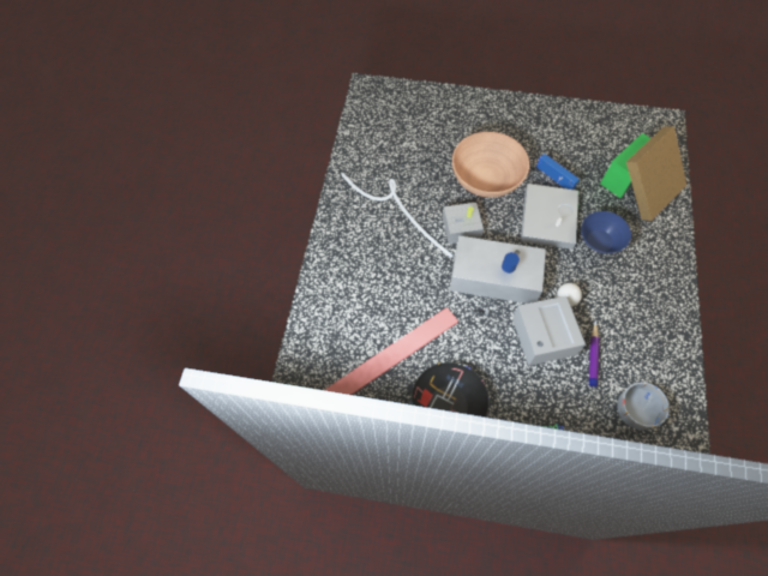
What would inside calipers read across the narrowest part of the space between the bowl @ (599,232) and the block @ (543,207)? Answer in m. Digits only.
0.011

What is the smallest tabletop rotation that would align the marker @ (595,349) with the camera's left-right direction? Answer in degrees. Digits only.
79

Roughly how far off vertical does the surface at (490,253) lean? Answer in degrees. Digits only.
90

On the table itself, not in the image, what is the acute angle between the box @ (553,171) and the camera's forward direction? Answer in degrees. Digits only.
41

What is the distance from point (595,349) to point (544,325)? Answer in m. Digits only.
0.111

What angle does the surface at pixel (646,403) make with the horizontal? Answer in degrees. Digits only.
0

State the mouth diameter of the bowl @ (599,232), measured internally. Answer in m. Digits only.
0.092

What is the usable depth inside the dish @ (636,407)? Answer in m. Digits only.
0.026

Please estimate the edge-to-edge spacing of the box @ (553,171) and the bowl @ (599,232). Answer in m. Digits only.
0.078

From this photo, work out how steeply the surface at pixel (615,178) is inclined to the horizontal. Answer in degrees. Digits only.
90

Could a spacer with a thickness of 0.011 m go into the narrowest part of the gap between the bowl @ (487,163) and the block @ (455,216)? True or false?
True

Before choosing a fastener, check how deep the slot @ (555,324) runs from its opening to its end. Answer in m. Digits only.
0.008

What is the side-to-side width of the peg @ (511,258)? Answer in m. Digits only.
0.027

